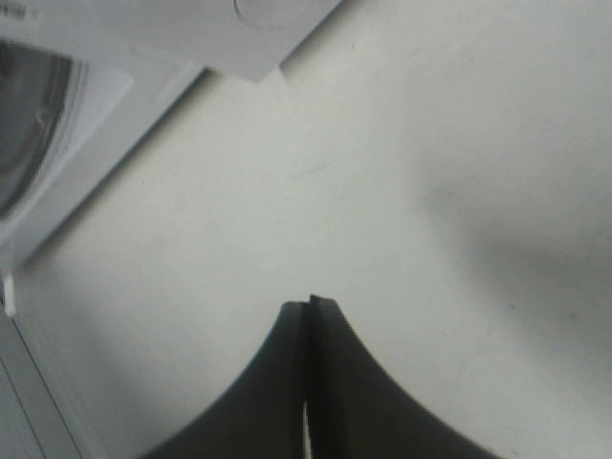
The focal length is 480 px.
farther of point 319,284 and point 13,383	point 13,383
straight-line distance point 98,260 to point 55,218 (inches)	1.6
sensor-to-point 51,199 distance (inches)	12.2
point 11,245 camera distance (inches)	14.0
